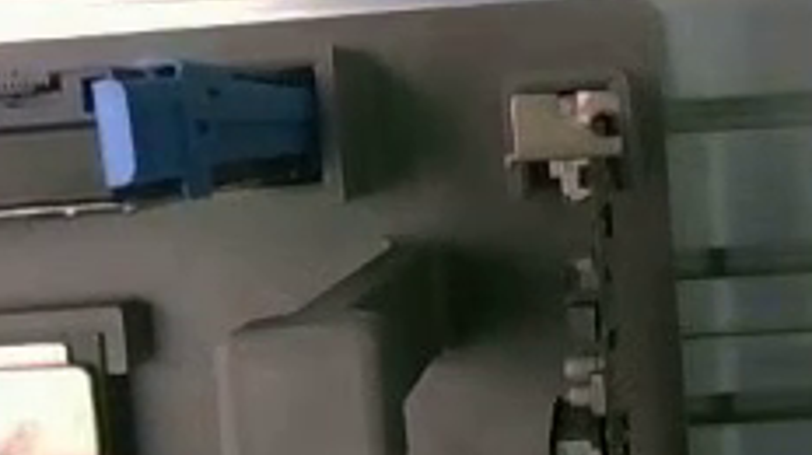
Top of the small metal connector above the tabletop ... 4.9 in.
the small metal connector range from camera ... 9.7 in.
